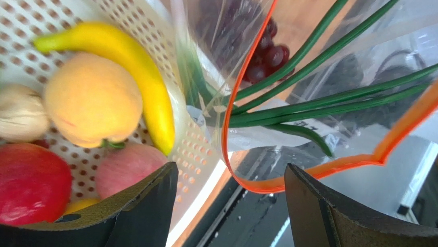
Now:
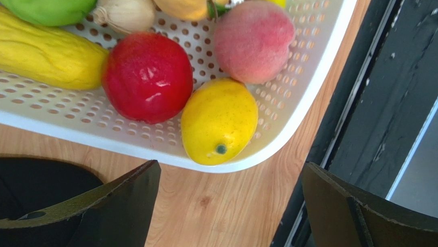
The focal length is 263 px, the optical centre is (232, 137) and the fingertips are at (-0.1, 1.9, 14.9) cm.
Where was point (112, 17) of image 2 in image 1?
out of view
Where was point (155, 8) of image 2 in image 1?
[50, 128]
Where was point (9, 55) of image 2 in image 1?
out of view
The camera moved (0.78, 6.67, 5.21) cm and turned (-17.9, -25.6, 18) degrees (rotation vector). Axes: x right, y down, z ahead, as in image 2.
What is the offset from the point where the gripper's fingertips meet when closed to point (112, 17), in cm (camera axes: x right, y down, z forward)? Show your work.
In image 1: out of view, so can't triangulate
Depth by eye: about 20.3 cm
Right of the camera = (x - centre x) * depth / focal length = (112 - 232) * 20.3 / 263 = -9.3 cm
Down from the camera = (y - centre y) * depth / focal length = (17 - 137) * 20.3 / 263 = -9.3 cm
Offset = (right, down, depth) - fingertips = (-9.3, -9.3, 20.3) - (-0.1, 1.9, 14.9) = (-9.2, -11.2, 5.4) cm
Would the fingertips close on that exact spot? no
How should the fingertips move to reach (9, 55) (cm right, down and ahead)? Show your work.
In image 1: out of view, so can't triangulate
Depth by eye: about 19.2 cm
Right of the camera: about -16.5 cm
Down from the camera: about -6.0 cm
Offset = (right, down, depth) - fingertips = (-16.5, -6.0, 19.2) - (-0.1, 1.9, 14.9) = (-16.4, -7.9, 4.3) cm
Would the fingertips close on that exact spot? no
